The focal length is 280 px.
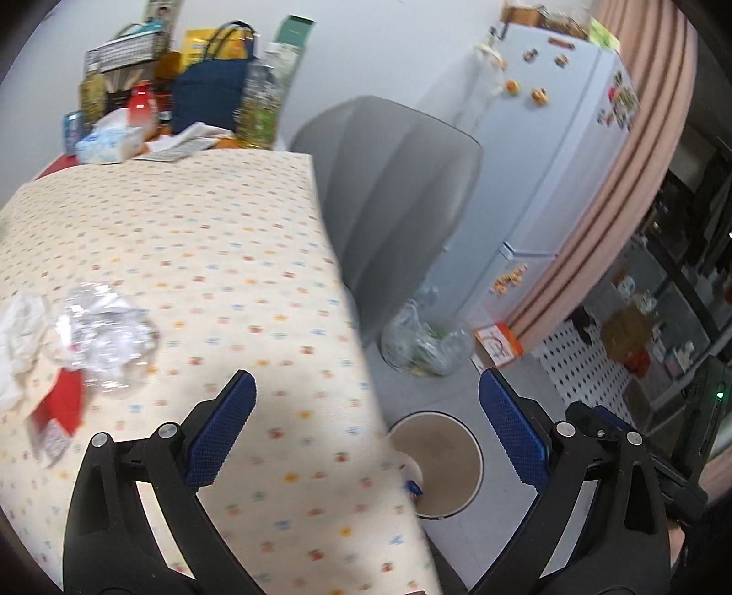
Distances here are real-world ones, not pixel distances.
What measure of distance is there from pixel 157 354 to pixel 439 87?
1186 mm

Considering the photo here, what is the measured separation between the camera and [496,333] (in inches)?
51.09

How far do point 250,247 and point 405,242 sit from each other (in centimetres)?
34.3

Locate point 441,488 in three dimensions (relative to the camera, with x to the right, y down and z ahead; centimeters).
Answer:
(19.1, 49.0, 56.3)

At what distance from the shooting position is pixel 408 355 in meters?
1.065

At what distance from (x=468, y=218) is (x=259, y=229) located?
93.4cm

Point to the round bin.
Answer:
(476, 440)

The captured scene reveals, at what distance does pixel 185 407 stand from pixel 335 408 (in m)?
0.109

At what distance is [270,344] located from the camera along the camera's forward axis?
0.697ft

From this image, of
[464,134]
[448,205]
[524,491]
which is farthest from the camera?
[524,491]

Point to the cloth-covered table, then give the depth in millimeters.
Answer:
(206, 238), 272 millimeters

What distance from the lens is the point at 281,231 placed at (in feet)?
1.051

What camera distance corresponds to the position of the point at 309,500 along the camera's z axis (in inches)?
5.47

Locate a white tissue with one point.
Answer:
[18,339]

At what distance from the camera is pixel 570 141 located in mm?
602

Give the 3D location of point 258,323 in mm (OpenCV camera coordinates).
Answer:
(-89, 26, 223)

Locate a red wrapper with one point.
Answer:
(62,403)

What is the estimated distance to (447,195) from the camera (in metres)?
0.477

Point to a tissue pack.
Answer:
(110, 144)

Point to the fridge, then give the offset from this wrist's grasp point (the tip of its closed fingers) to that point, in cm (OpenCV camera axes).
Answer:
(549,151), offset (59.2, -48.9, 54.7)

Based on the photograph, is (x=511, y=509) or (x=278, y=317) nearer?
(x=278, y=317)

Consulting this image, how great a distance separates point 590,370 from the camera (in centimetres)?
152.2

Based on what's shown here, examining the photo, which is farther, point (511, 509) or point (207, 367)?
point (511, 509)
